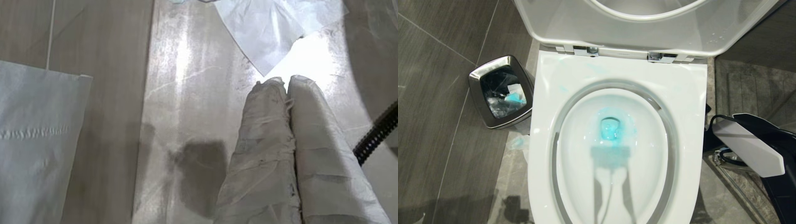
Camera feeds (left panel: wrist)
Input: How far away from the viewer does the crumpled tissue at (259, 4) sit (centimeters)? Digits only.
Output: 59.5
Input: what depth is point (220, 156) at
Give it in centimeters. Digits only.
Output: 60.8
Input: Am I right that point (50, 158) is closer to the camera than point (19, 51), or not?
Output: Yes
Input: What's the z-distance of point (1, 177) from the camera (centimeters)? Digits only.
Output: 14.9
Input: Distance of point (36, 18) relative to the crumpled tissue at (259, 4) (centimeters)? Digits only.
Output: 34.7
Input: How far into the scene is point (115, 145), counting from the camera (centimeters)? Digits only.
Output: 53.4
